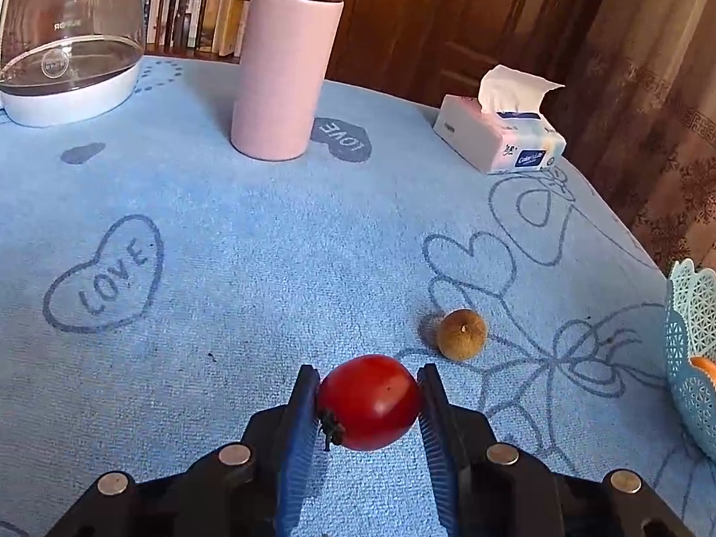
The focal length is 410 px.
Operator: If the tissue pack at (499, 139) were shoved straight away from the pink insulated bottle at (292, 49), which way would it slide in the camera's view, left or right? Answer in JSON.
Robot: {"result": "right"}
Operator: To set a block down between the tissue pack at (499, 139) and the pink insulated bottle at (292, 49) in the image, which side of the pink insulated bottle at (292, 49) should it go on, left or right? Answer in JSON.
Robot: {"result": "right"}
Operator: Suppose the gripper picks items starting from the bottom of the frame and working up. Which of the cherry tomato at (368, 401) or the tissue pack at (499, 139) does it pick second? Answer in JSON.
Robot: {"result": "the tissue pack"}
